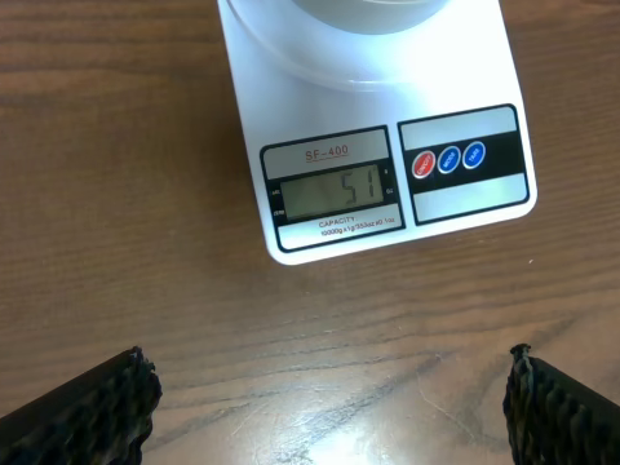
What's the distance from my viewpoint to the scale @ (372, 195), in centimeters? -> 21.8 cm
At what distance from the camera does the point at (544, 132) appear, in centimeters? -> 24.3 cm
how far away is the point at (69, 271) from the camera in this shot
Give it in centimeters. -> 22.4 cm
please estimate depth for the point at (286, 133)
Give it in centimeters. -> 21.4 cm
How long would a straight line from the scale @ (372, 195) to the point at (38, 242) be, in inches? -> 6.9 in
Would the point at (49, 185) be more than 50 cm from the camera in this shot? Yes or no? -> no
